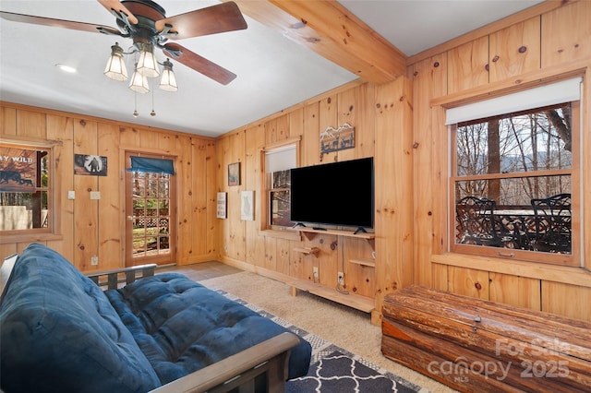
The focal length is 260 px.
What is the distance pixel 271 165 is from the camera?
420 cm

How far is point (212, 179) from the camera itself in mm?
5441

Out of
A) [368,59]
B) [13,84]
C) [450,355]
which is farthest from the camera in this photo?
[13,84]

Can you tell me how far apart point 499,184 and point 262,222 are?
3.12 meters

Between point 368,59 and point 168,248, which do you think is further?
point 168,248

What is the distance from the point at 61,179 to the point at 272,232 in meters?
3.23

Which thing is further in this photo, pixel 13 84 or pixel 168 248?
pixel 168 248

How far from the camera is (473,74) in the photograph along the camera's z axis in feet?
7.01

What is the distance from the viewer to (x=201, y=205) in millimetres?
5320

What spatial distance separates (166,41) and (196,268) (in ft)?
12.5

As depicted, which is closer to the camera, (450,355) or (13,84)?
(450,355)

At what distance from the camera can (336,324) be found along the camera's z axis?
2559 millimetres

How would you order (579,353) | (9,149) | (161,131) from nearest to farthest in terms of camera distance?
(579,353), (9,149), (161,131)

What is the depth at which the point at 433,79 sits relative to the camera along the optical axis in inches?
92.9

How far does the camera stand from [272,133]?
4074 mm

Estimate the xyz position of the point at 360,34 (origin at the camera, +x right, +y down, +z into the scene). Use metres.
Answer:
(0.50, -1.24, 2.00)

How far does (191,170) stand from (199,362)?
14.7 feet

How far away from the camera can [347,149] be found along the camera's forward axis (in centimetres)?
306

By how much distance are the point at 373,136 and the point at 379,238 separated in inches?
43.2

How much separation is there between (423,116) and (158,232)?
15.4 feet

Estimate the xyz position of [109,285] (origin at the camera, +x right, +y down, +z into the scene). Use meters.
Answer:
(-1.56, 0.75, 2.18)

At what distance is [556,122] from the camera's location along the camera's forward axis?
1889mm

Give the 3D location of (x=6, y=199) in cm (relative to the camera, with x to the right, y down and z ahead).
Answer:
(-396, 4, 356)
